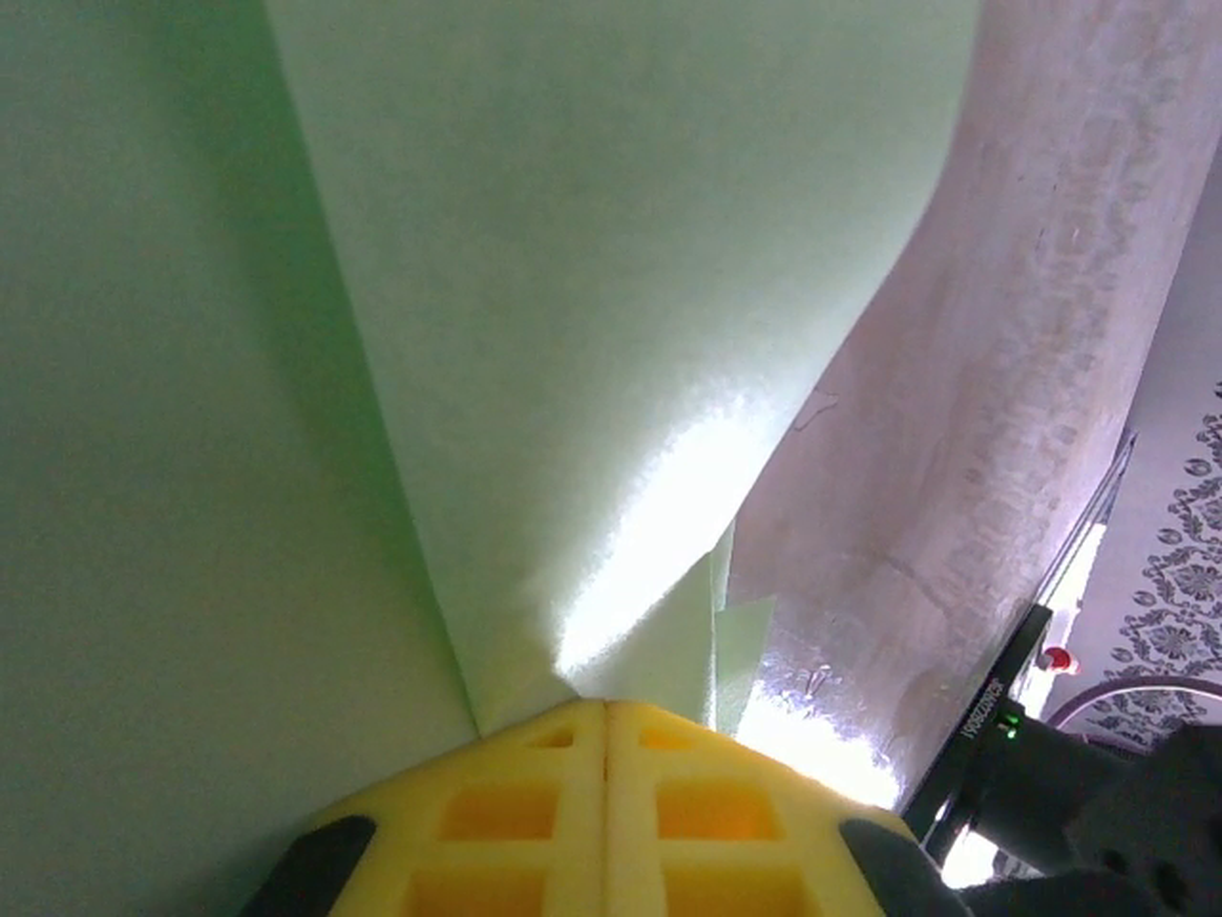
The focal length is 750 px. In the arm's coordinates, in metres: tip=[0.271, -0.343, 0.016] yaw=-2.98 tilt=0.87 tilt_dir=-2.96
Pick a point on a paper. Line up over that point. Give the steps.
Paper: pixel (617, 220)
Spot straight below the gripper: (590, 729)
Offset right in the image ~ 0.003 m
Offset up in the image ~ 0.062 m
Image right, in the arm's axes = (cos(yaw), sin(yaw)) = (cos(-2.98), sin(-2.98)) = (-0.987, -0.161)
Image up, in the arm's axes = (-sin(yaw), cos(yaw)) = (0.161, -0.987)
Move = offset right * image right + offset up * image up = 0.003 * (-0.987, -0.161) + 0.062 * (0.161, -0.987) = (0.007, -0.062) m
New position = tip + move = (0.271, -0.343) + (0.007, -0.062) = (0.278, -0.405) m
Length of the move = sqrt(0.007**2 + (-0.062)**2) = 0.062 m
Already lined up (within 0.02 m)? 0.062 >= 0.02, so no
